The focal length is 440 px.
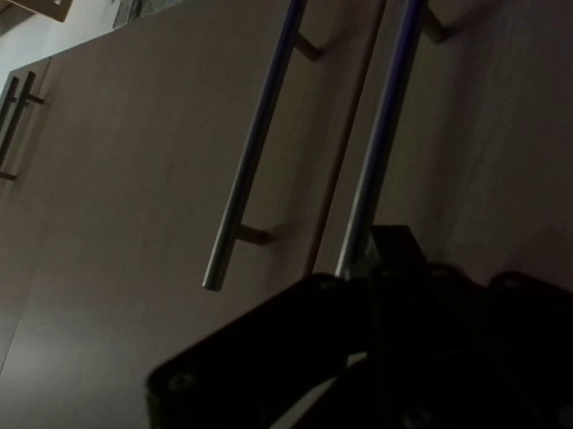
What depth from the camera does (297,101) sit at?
293 mm

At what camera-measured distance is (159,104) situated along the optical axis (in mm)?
431

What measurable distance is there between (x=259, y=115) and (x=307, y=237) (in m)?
0.08

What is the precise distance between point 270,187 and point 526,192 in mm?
158

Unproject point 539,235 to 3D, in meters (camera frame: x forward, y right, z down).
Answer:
(0.168, 0.100, 0.008)

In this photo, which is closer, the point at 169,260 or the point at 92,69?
the point at 169,260

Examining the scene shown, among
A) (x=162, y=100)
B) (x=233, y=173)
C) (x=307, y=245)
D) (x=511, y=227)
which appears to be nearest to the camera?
(x=511, y=227)

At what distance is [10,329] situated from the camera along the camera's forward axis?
0.53 meters

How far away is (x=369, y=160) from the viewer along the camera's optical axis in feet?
0.65

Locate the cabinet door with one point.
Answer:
(561,137)

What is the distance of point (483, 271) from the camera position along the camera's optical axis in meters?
0.18

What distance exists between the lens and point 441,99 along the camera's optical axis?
21.7 cm

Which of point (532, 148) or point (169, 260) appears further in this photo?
point (169, 260)

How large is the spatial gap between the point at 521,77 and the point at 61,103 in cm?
62.8

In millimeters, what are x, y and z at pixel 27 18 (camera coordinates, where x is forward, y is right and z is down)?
(2703, -1528, -1164)

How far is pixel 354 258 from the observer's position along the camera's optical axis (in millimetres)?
192

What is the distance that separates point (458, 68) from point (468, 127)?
0.03 m

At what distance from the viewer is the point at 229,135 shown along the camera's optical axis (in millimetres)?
336
